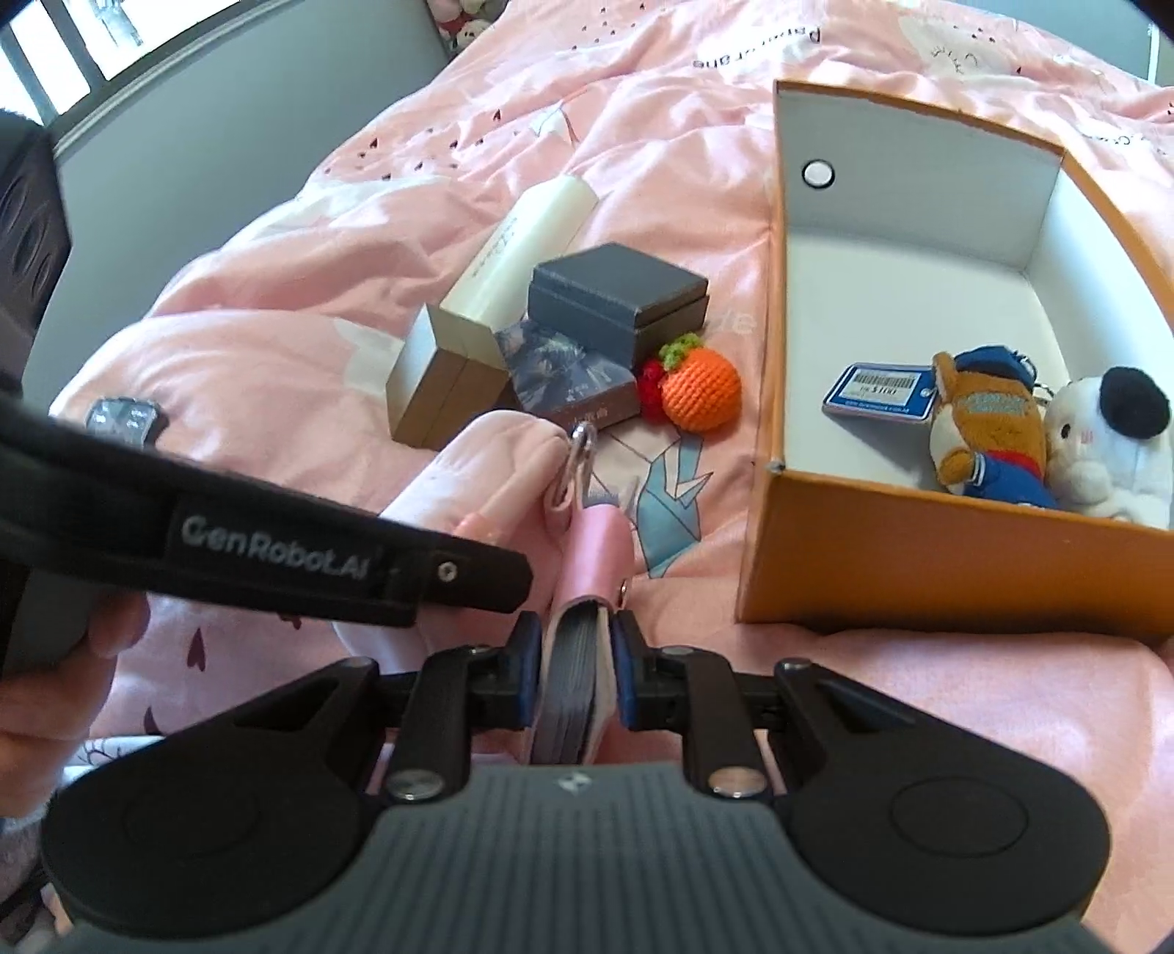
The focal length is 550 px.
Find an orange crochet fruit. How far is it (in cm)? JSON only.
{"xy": [698, 385], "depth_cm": 25.8}
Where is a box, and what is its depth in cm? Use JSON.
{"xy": [617, 299], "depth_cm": 25.8}
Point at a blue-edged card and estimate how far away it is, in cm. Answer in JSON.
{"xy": [890, 392], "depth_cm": 23.7}
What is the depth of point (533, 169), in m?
0.432
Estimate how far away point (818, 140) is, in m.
0.280
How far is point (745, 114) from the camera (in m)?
0.415
